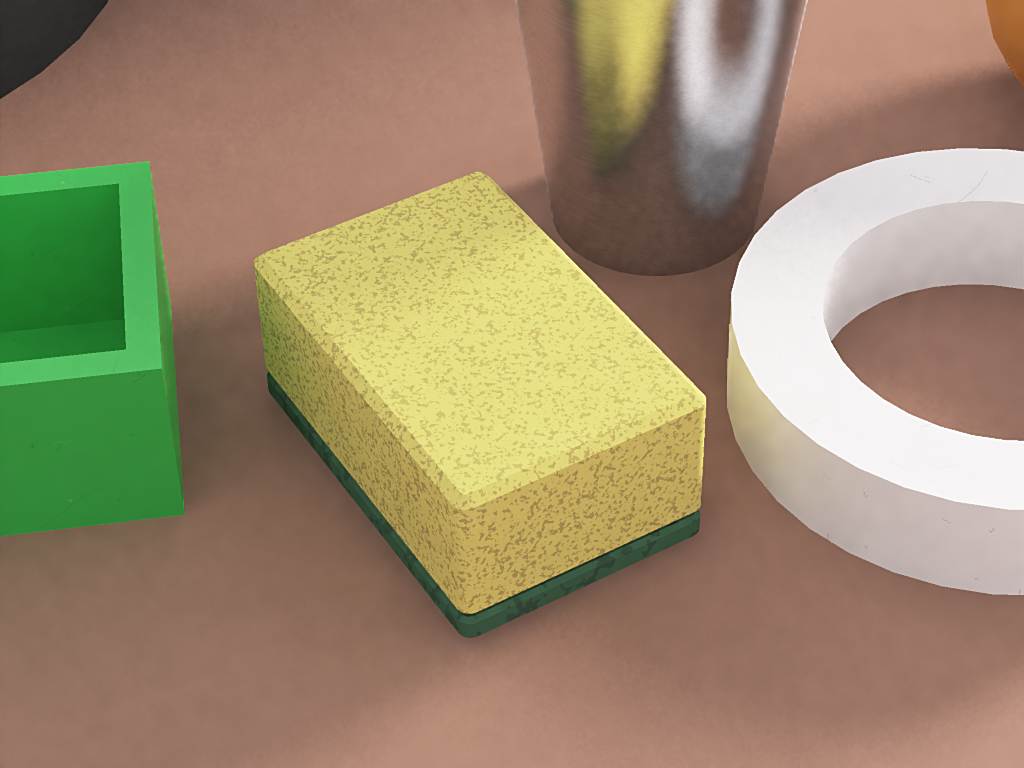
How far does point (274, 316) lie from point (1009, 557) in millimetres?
156

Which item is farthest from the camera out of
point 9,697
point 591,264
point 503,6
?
point 503,6

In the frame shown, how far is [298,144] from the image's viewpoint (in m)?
0.587

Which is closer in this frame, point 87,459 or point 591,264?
point 87,459

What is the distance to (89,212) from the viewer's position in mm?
515

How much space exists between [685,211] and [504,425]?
97mm

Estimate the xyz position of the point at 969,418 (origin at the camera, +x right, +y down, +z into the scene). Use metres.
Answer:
(0.097, 0.007, 0.512)

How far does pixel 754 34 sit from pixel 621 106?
3.2 cm

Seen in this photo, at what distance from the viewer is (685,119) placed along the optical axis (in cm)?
51.1

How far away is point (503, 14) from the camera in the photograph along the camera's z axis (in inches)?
24.68

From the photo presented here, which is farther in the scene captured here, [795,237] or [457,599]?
[795,237]

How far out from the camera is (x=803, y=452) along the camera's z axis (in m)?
0.478

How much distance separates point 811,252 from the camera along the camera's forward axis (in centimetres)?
51.6

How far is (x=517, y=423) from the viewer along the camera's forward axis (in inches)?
18.00

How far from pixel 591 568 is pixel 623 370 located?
0.040 metres

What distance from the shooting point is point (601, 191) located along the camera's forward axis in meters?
0.532

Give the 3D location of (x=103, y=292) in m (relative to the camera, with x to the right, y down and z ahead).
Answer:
(-0.090, -0.020, 0.530)

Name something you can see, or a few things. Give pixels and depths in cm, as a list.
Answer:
- sponge (481, 400): 46.2 cm
